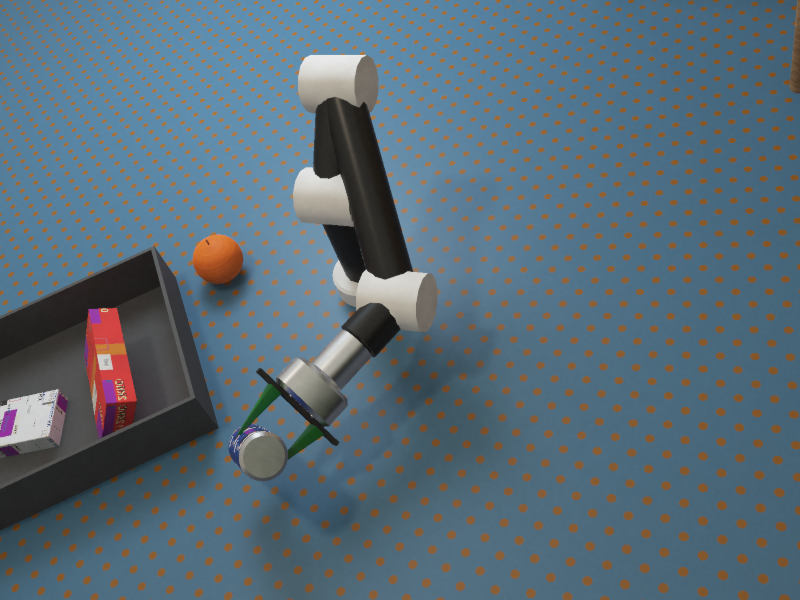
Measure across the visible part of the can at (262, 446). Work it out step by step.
Actual size ~ 5.1 cm
Endpoints: (241, 469), (275, 434)
Apparent size = sqrt((275 - 241)**2 + (469 - 434)**2) = 49 px
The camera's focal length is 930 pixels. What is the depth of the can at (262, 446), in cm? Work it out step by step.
Distance from the camera = focal length * actual size / apparent size = 930 * 5.1 / 49 = 96.8 cm
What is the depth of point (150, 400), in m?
1.273
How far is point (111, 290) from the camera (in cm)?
138.1
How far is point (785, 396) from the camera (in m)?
1.047
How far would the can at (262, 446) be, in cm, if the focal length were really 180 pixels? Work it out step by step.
Distance from the camera = focal length * actual size / apparent size = 180 * 5.1 / 49 = 18.7 cm
